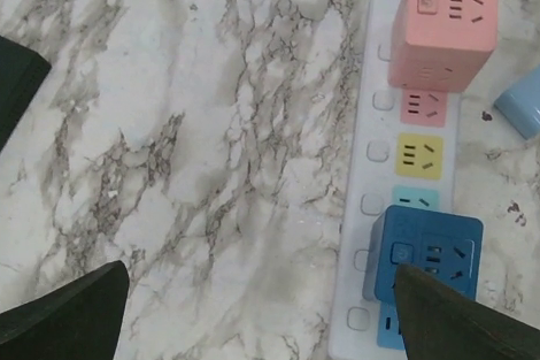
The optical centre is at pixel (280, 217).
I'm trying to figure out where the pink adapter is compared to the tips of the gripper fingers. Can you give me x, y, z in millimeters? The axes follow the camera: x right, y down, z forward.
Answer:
(114, -141, 144)
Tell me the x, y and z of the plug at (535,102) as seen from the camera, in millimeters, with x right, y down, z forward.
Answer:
(198, -88, 346)
